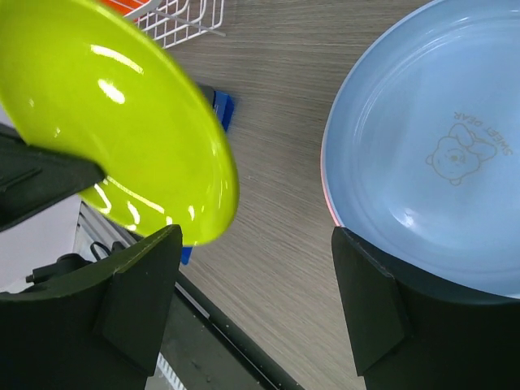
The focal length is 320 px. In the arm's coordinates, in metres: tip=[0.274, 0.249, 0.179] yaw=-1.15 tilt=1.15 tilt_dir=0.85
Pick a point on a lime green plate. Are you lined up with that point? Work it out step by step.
Lime green plate: at (91, 91)
Going straight down, the gripper lands at: (380, 231)
Error right in the picture ~ -0.068 m
Error up in the picture ~ 0.072 m
Picture right, in the arm's axes = (cos(yaw), sin(yaw)) = (cos(-1.15), sin(-1.15)) = (0.408, -0.913)
Picture up, in the arm's axes = (-sin(yaw), cos(yaw)) = (0.913, 0.408)
Move = error right * picture right + error up * picture up = -0.068 * (0.408, -0.913) + 0.072 * (0.913, 0.408) = (0.038, 0.091) m
Goal = tip + move = (0.274, 0.249) + (0.038, 0.091) = (0.312, 0.340) m
Length of the move = sqrt(0.038**2 + 0.091**2) = 0.099 m
Lined up (within 0.02 m)? 0.099 >= 0.02, so no
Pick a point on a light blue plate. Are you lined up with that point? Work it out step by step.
Light blue plate: at (421, 149)
Going straight down, the gripper lands at: (380, 231)
Error right in the picture ~ 0.034 m
Error up in the picture ~ 0.061 m
Picture right, in the arm's axes = (cos(yaw), sin(yaw)) = (cos(-1.15), sin(-1.15)) = (0.408, -0.913)
Picture up, in the arm's axes = (-sin(yaw), cos(yaw)) = (0.913, 0.408)
Move = error right * picture right + error up * picture up = 0.034 * (0.408, -0.913) + 0.061 * (0.913, 0.408) = (0.070, -0.006) m
Goal = tip + move = (0.274, 0.249) + (0.070, -0.006) = (0.344, 0.243) m
Length of the move = sqrt(0.070**2 + (-0.006)**2) = 0.070 m
Lined up (within 0.02 m)? 0.070 >= 0.02, so no
